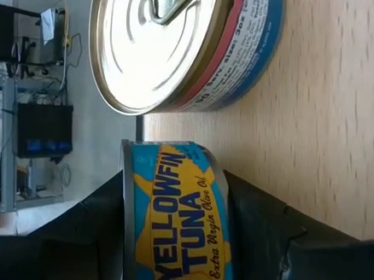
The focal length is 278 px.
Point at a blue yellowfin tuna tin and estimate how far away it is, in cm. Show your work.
Pixel: (170, 218)
Endpoints: (125, 212), (229, 211)
Span in pixels = sqrt((229 - 125)^2 + (212 - 211)^2) = 104 px
Physical span: about 3.0 cm
Distance = focal length * physical span / span in pixels = 278 * 3.0 / 104 = 8.0 cm
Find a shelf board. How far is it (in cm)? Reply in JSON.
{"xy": [355, 147], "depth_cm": 8.2}
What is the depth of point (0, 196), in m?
2.484
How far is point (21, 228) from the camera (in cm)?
372.9
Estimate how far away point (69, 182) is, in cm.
258.3
